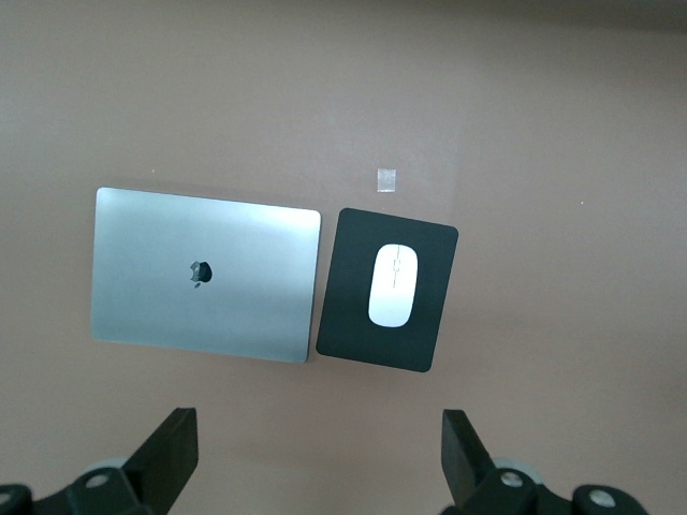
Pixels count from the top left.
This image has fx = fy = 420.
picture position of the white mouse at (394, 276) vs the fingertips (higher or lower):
Higher.
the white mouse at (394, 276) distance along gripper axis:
40 cm.
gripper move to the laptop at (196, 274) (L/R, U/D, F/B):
Left 19 cm / up 1 cm / forward 40 cm.
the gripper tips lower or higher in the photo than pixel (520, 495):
Higher.
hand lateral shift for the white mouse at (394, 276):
Right 7 cm.
